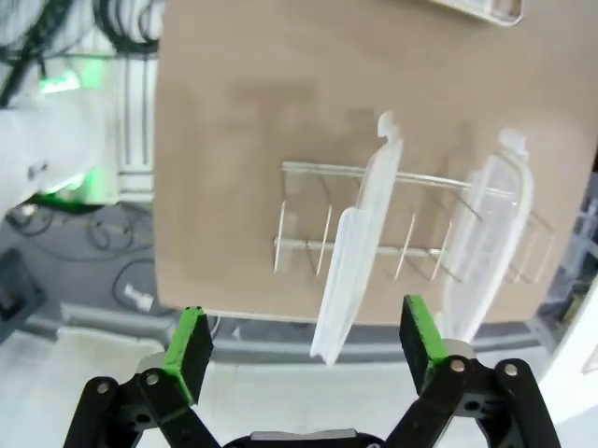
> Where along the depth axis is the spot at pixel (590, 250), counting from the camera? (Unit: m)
around 1.395 m
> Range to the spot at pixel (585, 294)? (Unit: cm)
around 161.4 cm
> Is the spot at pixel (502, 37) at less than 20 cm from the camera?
no
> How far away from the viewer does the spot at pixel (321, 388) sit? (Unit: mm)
around 1535 mm
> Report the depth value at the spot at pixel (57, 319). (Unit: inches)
around 57.2 in
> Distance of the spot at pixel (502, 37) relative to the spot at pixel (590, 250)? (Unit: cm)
around 180.4 cm
